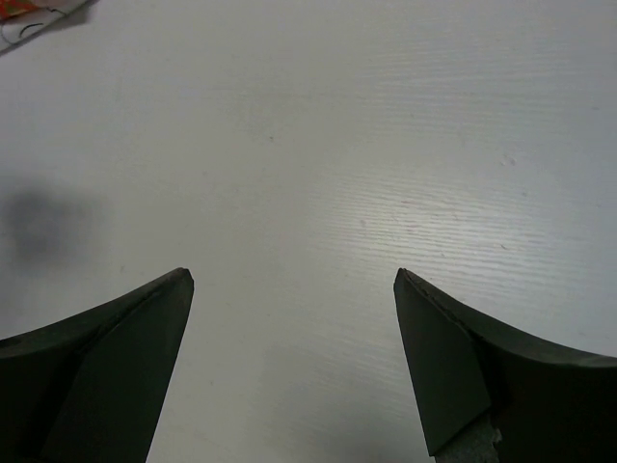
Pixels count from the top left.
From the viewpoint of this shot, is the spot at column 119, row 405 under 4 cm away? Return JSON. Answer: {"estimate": false}
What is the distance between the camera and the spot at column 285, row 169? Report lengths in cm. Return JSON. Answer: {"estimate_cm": 31.1}
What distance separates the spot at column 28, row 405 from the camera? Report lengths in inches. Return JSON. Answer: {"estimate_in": 2.5}
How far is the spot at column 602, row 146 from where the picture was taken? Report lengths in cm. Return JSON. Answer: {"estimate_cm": 23.0}
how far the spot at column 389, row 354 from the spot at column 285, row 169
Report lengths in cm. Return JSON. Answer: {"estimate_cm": 16.4}
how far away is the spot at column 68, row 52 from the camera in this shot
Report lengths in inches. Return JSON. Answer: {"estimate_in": 18.4}
